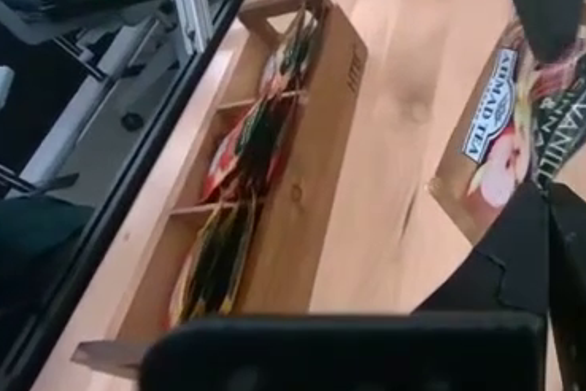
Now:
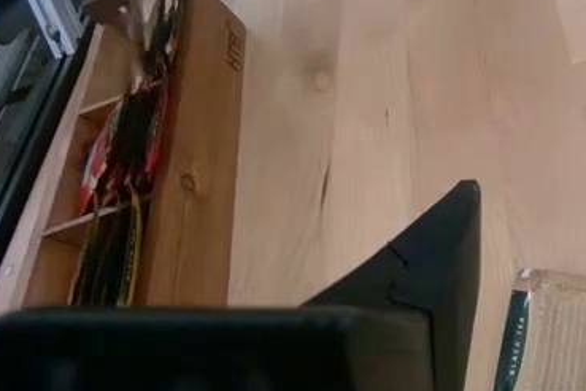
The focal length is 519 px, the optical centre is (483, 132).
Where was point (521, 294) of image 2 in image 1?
hidden
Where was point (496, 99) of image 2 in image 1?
[582, 157]
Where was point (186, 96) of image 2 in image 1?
[303, 112]
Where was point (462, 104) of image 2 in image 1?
hidden
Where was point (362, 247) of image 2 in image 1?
[438, 277]
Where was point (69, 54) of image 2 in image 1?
[198, 52]
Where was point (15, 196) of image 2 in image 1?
[139, 172]
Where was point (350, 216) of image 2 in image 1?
[430, 246]
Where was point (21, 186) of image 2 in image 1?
[145, 164]
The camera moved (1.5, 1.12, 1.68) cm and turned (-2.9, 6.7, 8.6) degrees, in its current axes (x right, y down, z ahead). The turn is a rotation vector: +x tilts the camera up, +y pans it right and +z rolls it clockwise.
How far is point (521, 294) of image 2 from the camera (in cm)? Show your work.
Match in image 1: hidden, so can't triangulate
Depth: about 22.3 cm
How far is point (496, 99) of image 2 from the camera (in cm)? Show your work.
Match in image 1: (582, 157)
Lens distortion: small
Corrected for the turn = (582, 157) rotated by (2.9, -6.7, -8.6) degrees = (521, 120)
Parallax in x = 521 - 496 = 25 px
Pixels from centre = 521 - 483 = 38 px
Depth = (focal length * move right - pixels from centre * move ahead) / parallax = (519 * 1.5 - 38 * 1.68) / 25 = (778.5 - 63.84) / 25 = 714.66 / 25 = 28.6 cm
